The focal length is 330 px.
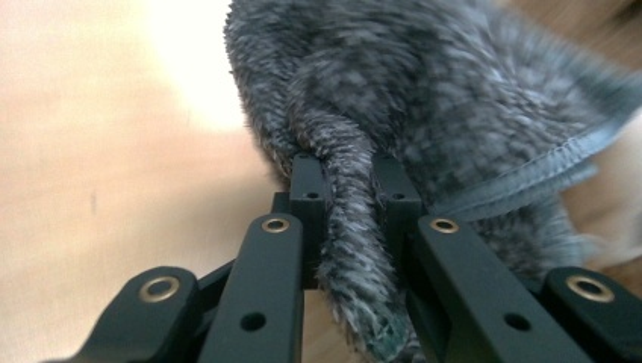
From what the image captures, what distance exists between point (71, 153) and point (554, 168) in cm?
22.4

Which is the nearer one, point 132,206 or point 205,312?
point 205,312

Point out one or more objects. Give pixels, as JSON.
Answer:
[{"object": "cloth", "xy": [423, 106]}]

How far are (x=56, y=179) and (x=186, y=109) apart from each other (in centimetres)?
8.3

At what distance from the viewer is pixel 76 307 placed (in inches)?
5.28

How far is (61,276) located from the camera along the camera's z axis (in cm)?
14.1

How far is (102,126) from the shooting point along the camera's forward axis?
7.76 inches

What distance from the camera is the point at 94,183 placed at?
17.2 centimetres

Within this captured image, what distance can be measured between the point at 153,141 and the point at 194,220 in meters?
0.06

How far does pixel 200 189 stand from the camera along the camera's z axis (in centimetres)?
18.1

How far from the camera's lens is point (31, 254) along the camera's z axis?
0.14 meters

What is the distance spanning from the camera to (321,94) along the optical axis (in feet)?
0.38

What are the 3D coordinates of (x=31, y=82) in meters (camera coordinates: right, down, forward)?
(-0.188, -0.064, 0.211)

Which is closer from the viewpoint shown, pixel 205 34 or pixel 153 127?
pixel 153 127

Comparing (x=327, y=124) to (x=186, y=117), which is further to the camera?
(x=186, y=117)

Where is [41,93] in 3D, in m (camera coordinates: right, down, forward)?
(-0.177, -0.056, 0.206)

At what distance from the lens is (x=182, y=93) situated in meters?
0.23

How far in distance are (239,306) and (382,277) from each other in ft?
0.12
